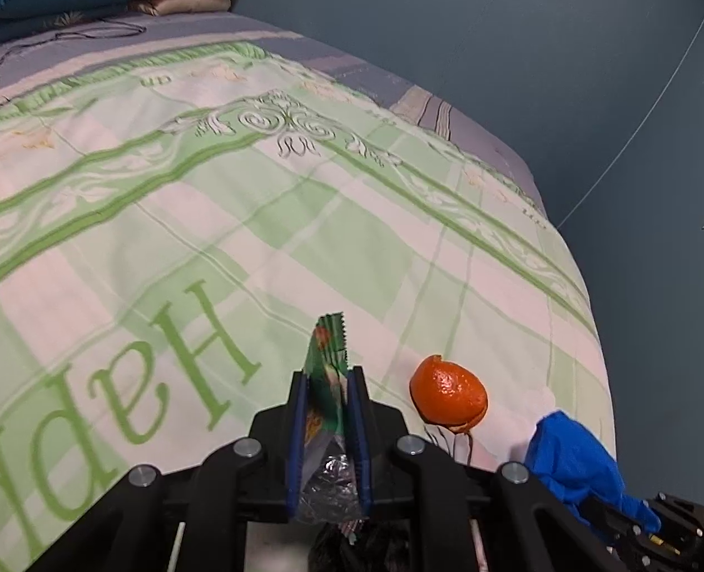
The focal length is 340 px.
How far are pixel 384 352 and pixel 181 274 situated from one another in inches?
6.27

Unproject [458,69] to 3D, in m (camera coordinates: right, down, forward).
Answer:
(0.495, -0.970, 1.259)

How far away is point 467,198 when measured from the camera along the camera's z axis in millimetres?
500

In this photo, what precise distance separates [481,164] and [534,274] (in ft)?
1.481

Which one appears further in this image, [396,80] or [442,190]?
[396,80]

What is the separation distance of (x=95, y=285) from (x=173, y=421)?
0.357 feet

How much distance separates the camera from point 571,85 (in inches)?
42.99

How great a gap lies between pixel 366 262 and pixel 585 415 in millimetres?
292

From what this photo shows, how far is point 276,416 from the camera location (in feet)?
0.304

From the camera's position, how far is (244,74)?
517 millimetres

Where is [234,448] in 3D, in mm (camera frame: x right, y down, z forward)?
(-28, 40, 73)

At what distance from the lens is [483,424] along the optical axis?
0.803 feet

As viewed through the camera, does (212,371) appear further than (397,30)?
No

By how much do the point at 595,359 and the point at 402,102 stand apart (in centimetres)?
94.5

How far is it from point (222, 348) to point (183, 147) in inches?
9.59

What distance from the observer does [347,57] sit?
1.242m

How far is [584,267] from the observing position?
1.142m

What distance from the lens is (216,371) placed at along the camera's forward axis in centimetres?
18.3

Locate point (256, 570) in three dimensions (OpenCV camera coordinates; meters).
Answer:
(-0.043, 0.137, 0.118)

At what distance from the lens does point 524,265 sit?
436mm

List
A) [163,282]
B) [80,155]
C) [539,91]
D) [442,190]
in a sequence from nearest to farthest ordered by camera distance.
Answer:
1. [163,282]
2. [80,155]
3. [442,190]
4. [539,91]

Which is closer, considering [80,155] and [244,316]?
[244,316]

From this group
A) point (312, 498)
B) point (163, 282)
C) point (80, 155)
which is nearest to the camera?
point (312, 498)
